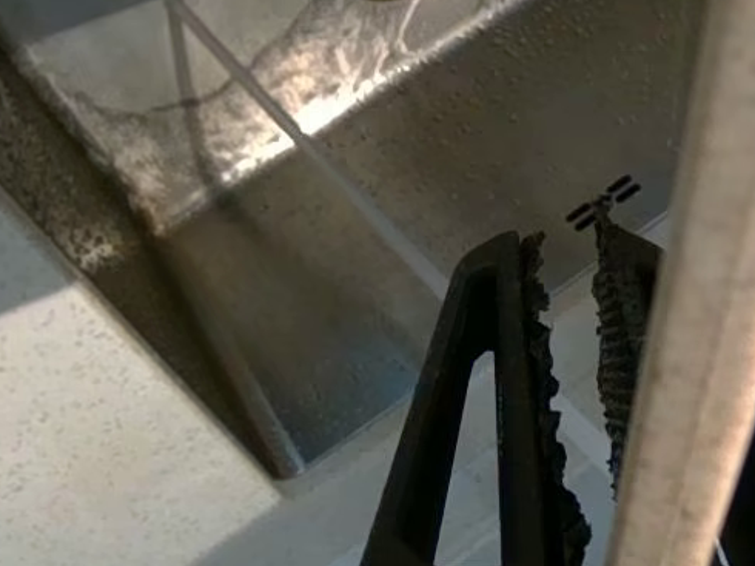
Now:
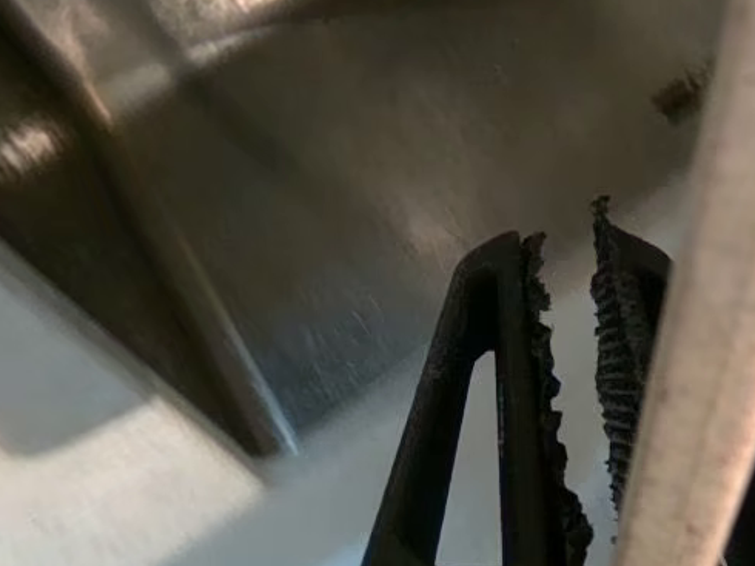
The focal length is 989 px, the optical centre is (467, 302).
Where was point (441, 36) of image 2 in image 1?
[412, 168]
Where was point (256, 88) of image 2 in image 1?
[274, 208]
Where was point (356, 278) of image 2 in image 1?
[348, 348]
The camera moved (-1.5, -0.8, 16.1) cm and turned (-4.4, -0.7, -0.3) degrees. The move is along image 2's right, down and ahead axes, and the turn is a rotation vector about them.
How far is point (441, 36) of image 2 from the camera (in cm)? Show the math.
Same point in image 1: (412, 168)
Lens distortion: small
With the camera's turn undone = (412, 168) rotated by (4.4, 0.7, 0.3) degrees = (424, 90)
Parallax in y = 90 - 36 = 54 px
Pixels from centre = 90 - 302 = -212 px
Depth = (focal length * move down - pixels from centre * move ahead) / parallax = (989 * (-0.8) - (-212) * 16.1) / 54 = (-791.2 - (-3413.2)) / 54 = 2622 / 54 = 48.6 cm
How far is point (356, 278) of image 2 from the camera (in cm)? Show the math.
Same point in image 1: (348, 348)
Lens distortion: small
With the camera's turn undone = (348, 348) rotated by (4.4, 0.7, 0.3) degrees = (360, 271)
Parallax in y = 271 - 278 = -7 px, too small to triangulate
Depth ≈ 43.6 cm
